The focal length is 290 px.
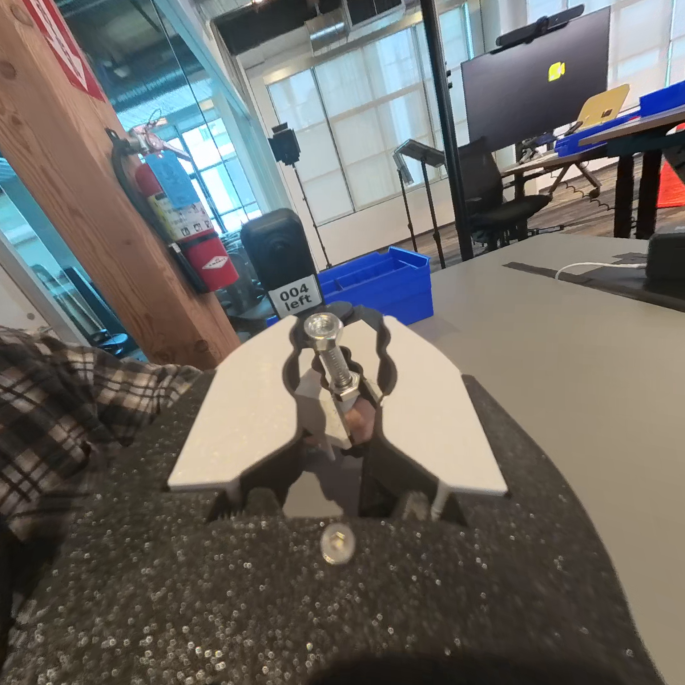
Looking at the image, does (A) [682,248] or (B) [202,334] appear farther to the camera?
(B) [202,334]

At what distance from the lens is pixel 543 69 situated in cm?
329.6

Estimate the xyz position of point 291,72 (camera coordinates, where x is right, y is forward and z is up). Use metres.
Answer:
(-0.710, 4.035, 3.755)

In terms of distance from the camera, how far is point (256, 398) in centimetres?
8.2

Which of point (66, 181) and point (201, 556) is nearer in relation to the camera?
point (201, 556)

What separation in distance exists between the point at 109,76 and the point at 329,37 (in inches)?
99.44

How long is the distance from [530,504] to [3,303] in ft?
8.162

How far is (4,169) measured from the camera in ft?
9.870

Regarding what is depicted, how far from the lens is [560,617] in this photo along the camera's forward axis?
4.2 cm

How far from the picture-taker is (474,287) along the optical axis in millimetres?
568

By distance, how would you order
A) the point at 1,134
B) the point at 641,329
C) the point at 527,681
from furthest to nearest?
1. the point at 1,134
2. the point at 641,329
3. the point at 527,681

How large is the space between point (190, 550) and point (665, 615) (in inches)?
8.97

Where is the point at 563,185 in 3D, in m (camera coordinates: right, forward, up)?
(3.722, 4.946, 2.651)

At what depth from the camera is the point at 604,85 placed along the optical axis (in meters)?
3.428

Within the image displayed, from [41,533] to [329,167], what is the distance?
534.5cm

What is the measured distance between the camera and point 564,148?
76.06 inches

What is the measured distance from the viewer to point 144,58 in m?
3.172

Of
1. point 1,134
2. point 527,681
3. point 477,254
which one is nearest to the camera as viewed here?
point 527,681

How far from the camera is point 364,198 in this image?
16.155 ft

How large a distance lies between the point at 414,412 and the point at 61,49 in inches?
37.90

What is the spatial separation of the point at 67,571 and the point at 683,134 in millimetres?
2238

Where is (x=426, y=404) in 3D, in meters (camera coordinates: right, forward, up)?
(0.023, 0.082, -0.017)

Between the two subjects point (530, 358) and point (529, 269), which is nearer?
point (530, 358)
